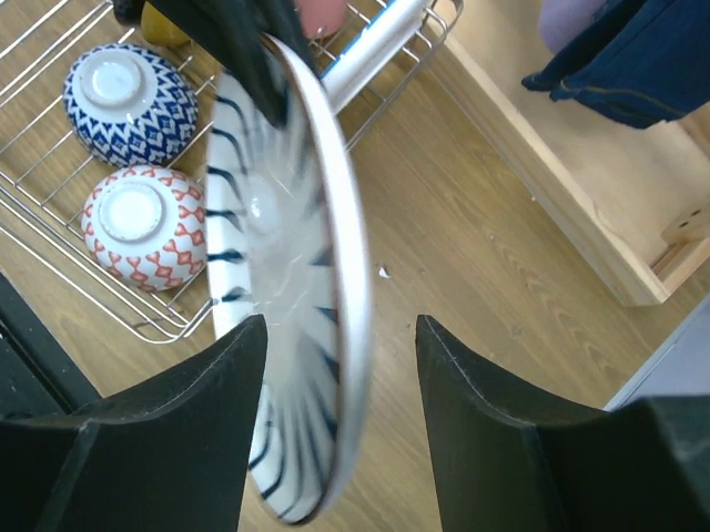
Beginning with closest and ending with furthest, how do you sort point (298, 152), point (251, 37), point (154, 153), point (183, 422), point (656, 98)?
point (183, 422) → point (251, 37) → point (298, 152) → point (656, 98) → point (154, 153)

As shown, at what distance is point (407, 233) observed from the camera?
469 mm

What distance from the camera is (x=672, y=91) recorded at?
0.317 meters

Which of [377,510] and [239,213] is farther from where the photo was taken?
[377,510]

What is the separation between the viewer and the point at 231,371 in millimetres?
107

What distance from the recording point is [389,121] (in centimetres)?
48.5

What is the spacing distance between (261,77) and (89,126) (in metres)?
0.294

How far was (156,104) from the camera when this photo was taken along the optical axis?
0.378 metres

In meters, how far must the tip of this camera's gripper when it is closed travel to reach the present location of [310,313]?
0.032

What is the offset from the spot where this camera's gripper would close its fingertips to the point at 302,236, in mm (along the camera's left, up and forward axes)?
(17, 33, 32)

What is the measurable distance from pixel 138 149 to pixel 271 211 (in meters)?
0.245

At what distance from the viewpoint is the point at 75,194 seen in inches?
16.67

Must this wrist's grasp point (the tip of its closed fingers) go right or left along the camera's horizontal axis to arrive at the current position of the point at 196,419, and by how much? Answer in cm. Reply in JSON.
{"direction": "left", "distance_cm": 2.6}

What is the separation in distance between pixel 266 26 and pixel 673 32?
253 mm

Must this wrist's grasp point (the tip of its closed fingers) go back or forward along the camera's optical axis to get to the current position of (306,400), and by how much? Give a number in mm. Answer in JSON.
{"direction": "forward", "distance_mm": 35}

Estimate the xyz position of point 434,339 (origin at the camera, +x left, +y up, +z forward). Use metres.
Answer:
(-0.021, -0.020, 0.120)

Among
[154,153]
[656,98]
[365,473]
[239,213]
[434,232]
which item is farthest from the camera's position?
[434,232]

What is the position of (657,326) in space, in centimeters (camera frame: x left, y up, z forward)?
(-34.6, -6.7, 49.8)

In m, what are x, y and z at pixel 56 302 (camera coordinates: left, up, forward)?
(0.285, -0.032, 0.407)

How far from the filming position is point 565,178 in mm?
448

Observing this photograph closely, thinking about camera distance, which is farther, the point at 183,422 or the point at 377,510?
the point at 377,510

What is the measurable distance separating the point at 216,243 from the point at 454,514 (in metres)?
0.200

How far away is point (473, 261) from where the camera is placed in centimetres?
47.5

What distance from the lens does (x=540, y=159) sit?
17.60 inches

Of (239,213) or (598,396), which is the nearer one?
(239,213)

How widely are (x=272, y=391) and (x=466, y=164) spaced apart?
0.361 meters

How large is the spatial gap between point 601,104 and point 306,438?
1.095 ft
